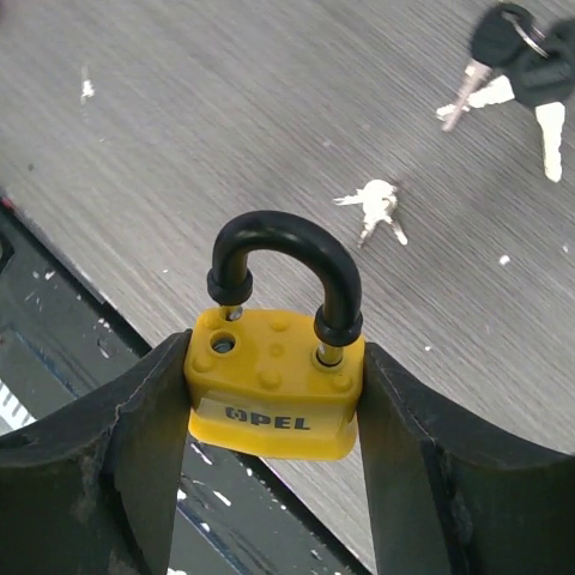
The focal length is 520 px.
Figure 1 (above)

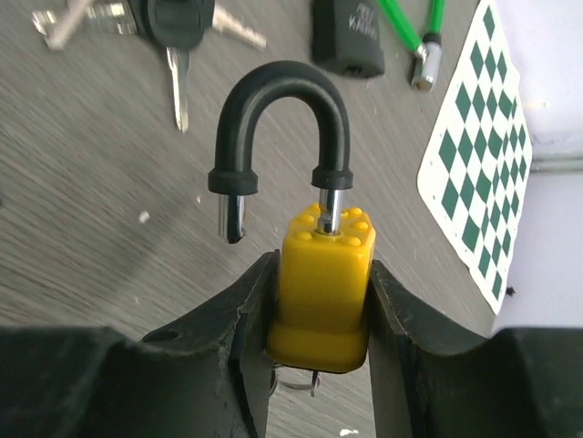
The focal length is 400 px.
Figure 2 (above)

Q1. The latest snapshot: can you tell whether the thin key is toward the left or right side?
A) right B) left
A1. B

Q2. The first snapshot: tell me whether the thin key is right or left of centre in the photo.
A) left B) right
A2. B

